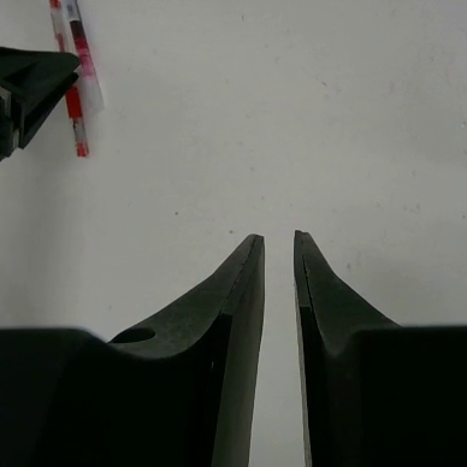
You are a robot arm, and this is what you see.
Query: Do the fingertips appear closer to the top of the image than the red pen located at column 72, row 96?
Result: No.
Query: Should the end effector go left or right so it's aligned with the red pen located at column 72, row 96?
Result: Left.
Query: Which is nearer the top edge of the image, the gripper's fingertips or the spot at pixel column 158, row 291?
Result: The gripper's fingertips.
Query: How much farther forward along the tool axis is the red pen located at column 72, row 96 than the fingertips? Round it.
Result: 25 centimetres.
